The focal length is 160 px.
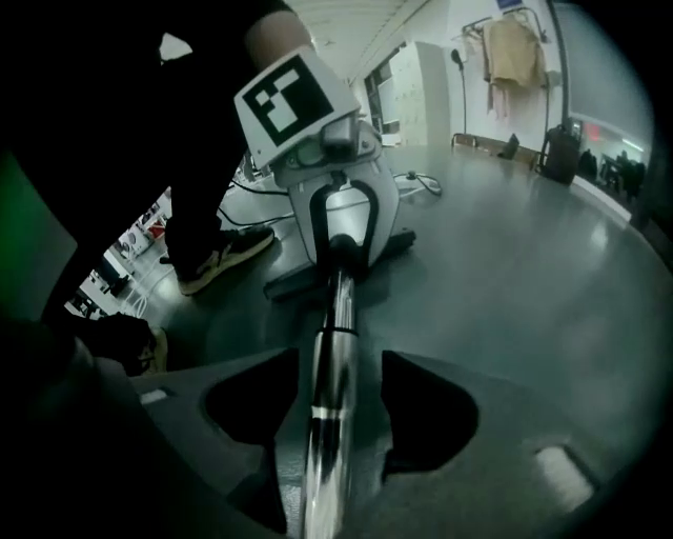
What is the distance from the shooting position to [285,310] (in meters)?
0.26

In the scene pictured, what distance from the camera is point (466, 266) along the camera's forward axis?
23.8 cm

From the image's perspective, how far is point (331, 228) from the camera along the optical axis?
0.41m

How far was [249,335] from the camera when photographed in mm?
237

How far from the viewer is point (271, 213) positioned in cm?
60.5

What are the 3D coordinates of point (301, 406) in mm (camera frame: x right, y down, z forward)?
(-44, 161, 152)

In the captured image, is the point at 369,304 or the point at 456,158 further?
the point at 456,158

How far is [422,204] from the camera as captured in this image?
41.6cm

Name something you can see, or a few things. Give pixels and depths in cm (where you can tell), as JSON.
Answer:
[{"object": "chrome wand", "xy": [328, 400], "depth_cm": 10.0}, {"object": "floor nozzle", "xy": [314, 277]}]

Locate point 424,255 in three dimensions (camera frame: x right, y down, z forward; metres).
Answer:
(0.161, -0.029, 0.278)

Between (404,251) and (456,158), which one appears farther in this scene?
(456,158)

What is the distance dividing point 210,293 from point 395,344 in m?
0.42

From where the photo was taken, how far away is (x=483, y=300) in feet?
0.62

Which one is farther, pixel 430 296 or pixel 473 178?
pixel 473 178

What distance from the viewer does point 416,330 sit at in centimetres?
19.0

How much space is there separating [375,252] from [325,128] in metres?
0.12

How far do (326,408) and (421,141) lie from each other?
116.45 inches

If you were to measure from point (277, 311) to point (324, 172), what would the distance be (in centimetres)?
22.7
